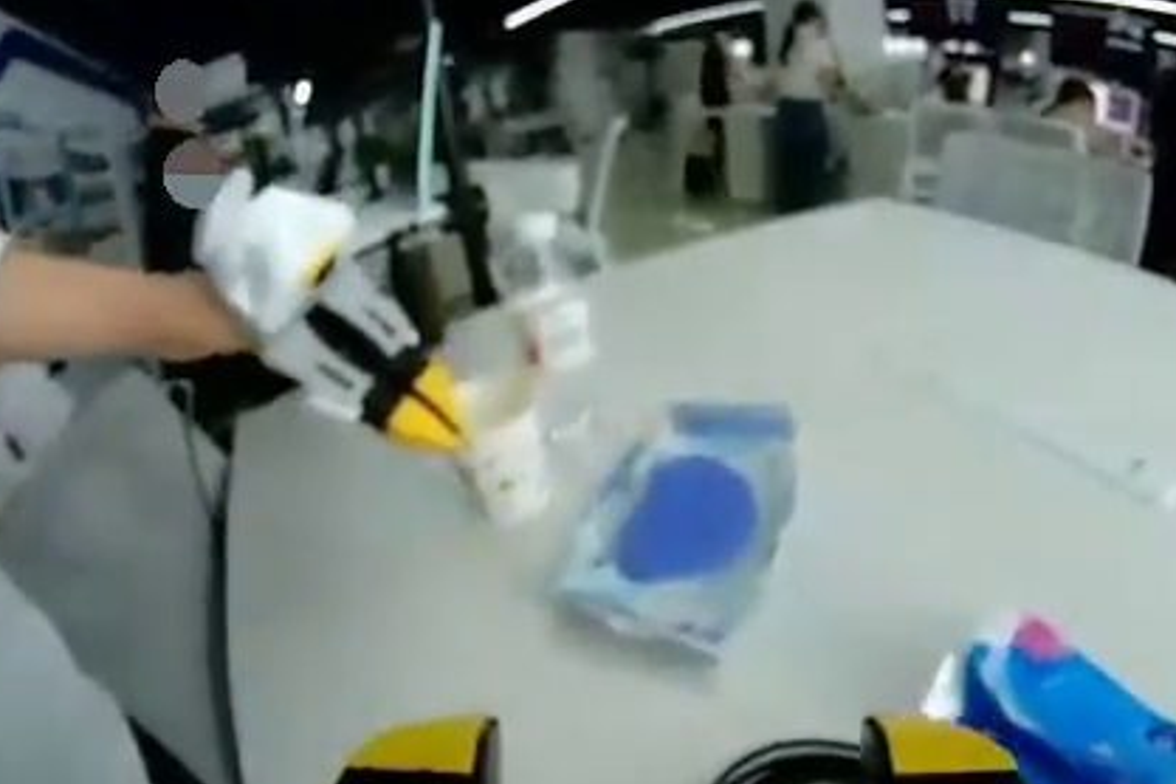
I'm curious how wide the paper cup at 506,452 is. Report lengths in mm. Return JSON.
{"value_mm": 58}
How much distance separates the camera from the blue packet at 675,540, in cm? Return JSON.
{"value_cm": 35.4}
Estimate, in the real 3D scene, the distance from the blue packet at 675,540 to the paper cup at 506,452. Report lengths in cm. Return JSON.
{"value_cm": 11.6}
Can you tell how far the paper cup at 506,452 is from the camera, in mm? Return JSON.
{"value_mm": 358}
